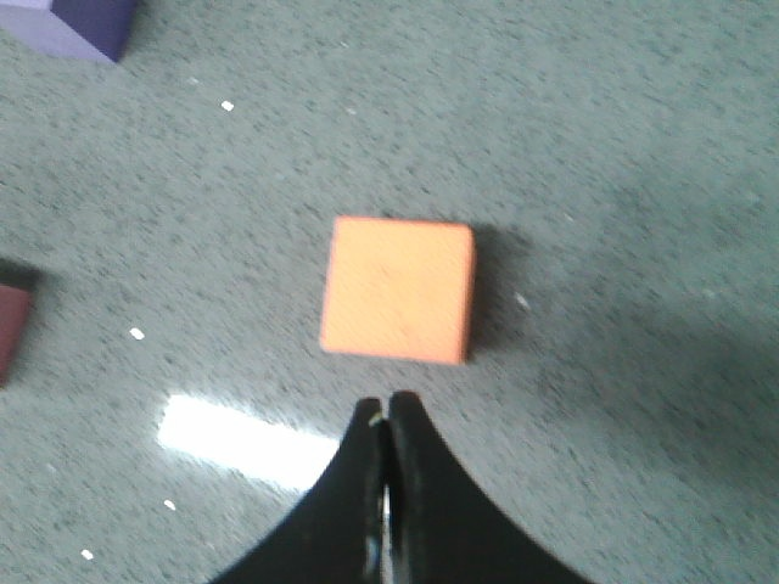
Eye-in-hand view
Compared with the purple cube at (73, 24), is the orange cube at (398, 290) further right or left in the photo? Answer: Right
Is the orange cube at (398, 290) narrow enough for fingers limited to a 200 millimeters opening? Answer: Yes
I need the image direction: is the purple cube at (73, 24) up or down from the orange cube at (398, 290) in this shot? Answer: Up
